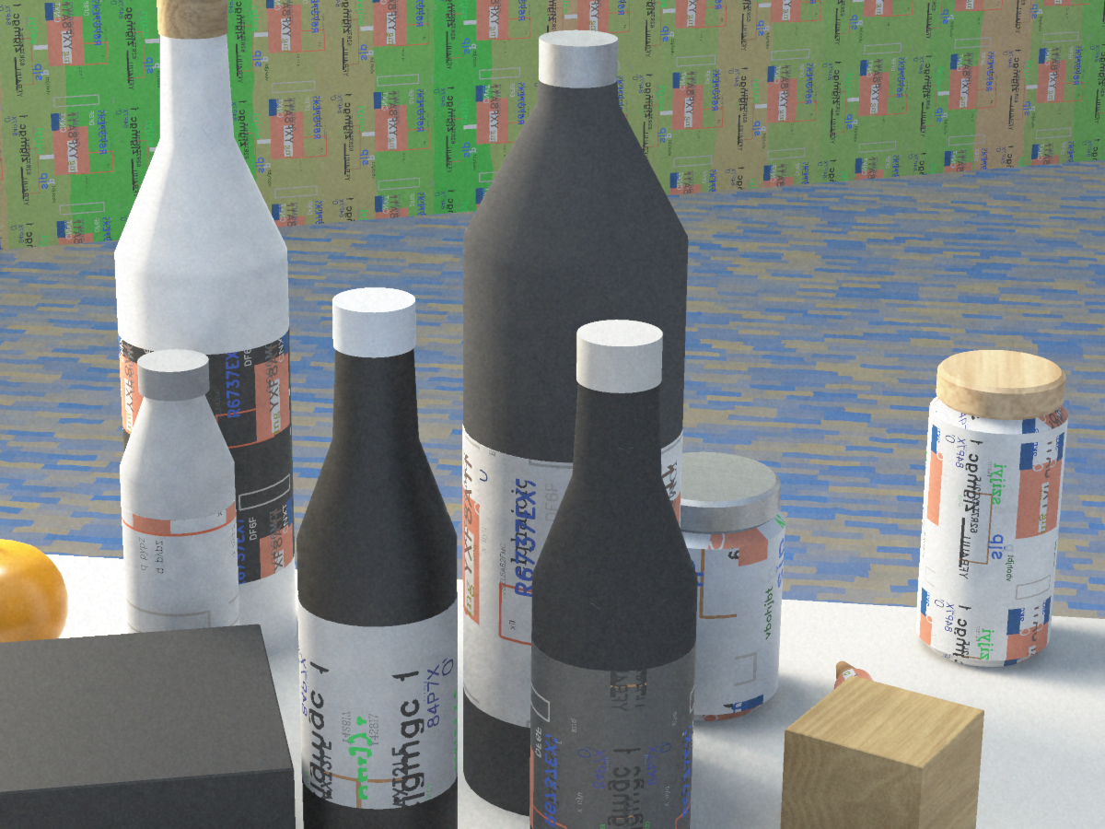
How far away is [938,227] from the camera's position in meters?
4.260

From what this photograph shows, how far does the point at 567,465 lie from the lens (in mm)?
1015

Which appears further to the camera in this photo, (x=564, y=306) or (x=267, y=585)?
(x=267, y=585)

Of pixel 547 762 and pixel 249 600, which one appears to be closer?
pixel 547 762

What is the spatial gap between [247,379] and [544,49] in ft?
0.792

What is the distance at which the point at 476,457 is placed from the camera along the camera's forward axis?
1038 millimetres

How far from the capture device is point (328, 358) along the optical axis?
361.0 cm

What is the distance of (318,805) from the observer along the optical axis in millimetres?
1003

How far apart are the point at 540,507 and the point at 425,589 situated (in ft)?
0.242

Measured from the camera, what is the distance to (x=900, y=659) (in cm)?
121.5

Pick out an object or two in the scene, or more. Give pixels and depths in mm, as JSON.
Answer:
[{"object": "bottle", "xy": [378, 594], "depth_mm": 962}]

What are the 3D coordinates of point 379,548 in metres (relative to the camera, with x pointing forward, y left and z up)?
(0.959, 0.063, -0.049)

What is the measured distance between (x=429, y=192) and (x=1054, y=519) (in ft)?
10.342

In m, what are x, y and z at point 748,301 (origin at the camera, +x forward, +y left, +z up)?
(3.876, -0.287, 0.166)

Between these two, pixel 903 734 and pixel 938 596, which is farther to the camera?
pixel 938 596

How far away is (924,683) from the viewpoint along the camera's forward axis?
119.1 cm

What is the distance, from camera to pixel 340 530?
0.961 meters

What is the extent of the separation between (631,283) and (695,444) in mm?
2322
